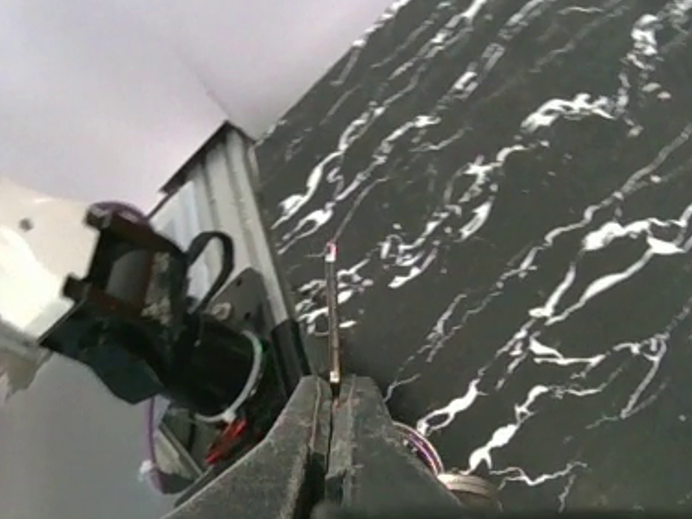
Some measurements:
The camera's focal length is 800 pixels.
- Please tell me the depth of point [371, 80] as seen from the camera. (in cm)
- 63.3 cm
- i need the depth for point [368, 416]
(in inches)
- 4.8 in
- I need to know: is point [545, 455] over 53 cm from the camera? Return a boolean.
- false
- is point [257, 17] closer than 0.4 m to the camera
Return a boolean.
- false
